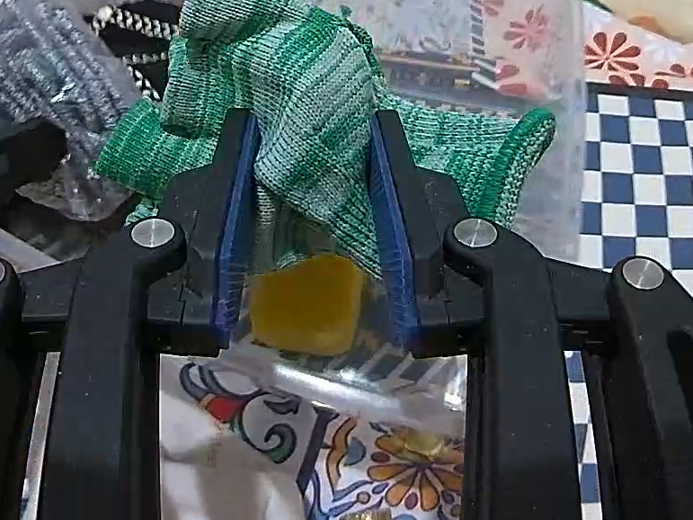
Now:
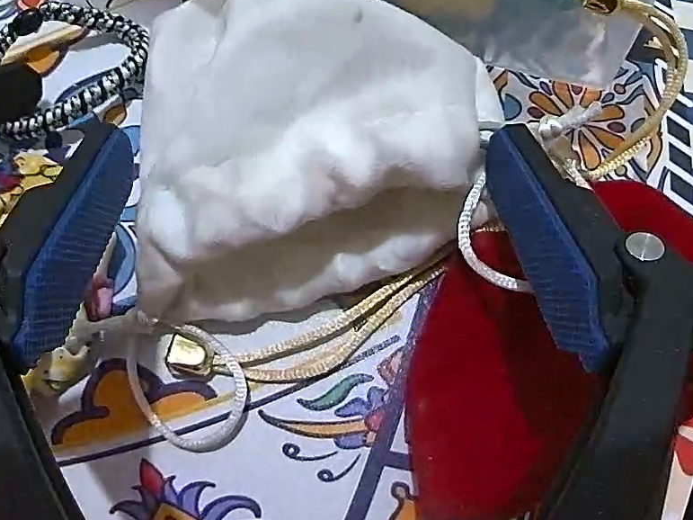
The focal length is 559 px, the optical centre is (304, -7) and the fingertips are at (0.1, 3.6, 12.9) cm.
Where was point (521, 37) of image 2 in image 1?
[381, 370]
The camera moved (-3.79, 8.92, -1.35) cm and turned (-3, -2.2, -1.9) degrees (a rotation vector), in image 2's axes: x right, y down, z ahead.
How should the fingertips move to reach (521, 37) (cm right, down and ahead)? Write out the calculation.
Same point in image 1: (381, 370)
Lens distortion: too large to triangulate
Depth by eye ~ 15.5 cm
Right of the camera ~ 6.4 cm
Down from the camera ~ 1.3 cm
From the fingertips = (right, down, depth) - fingertips = (6.4, 1.3, 15.5) - (0.1, 3.6, 12.9) = (6.3, -2.3, 2.6) cm
Would closing now pinch that exact spot? no
